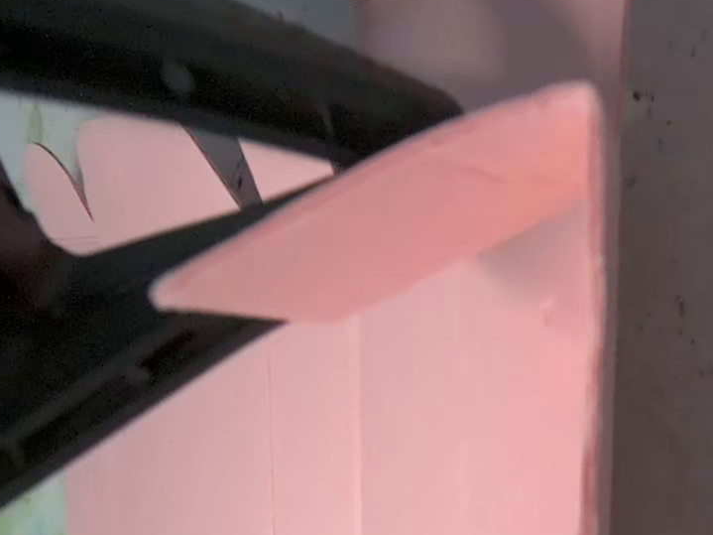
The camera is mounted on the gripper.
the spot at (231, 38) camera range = 87 millimeters
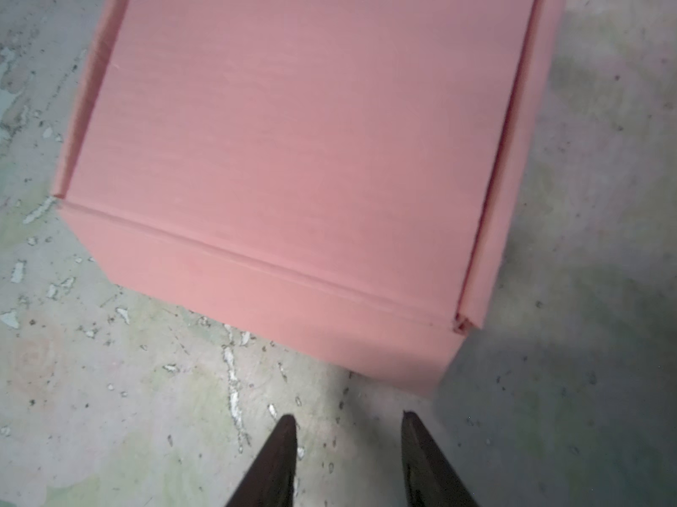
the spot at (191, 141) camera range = 95 millimeters
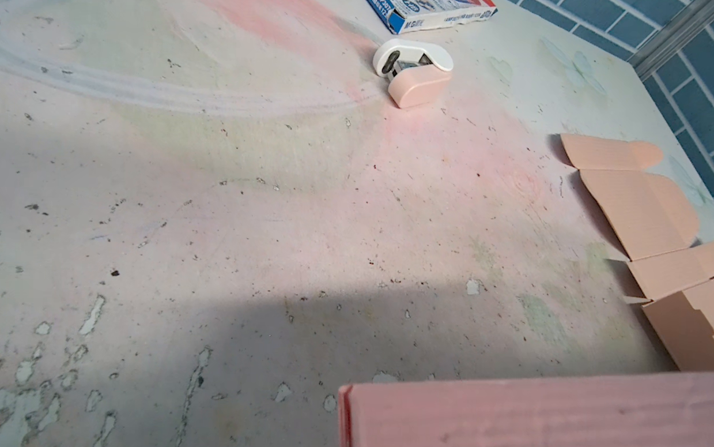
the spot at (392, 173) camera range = 284 millimeters
